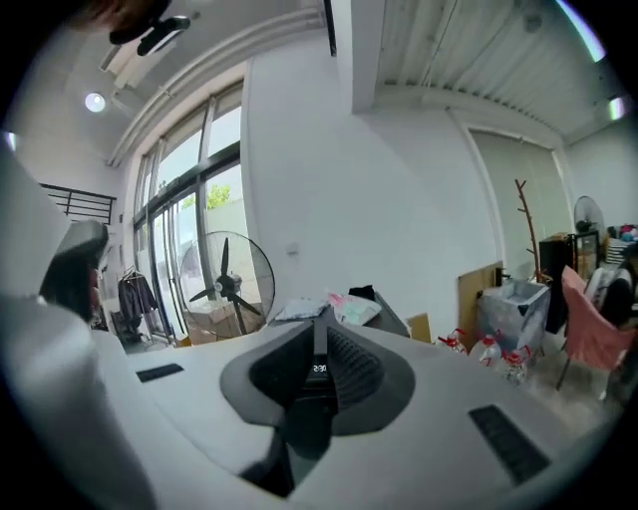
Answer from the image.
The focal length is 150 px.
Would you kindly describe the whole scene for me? This is a wide, fisheye-style view of a bright room with white walls and tall, dark-framed windows on the left. A large fan stands near the windows, with dark clothes hanging nearby, while a pink chair, a bin with a liner and some bags are on the right. Part of a white and black device fills the foreground.
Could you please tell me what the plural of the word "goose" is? The plural of "goose" is "geese".
what is distance of the standing fan at (227, 284) to the camera
Tell me briefly. Roughly 3.8 ft.
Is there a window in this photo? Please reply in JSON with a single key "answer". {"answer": "yes"}
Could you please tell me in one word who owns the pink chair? Unknown
Camera-to-surface at (262, 319) range? Tell me briefly. Approximately 4.0 ft.
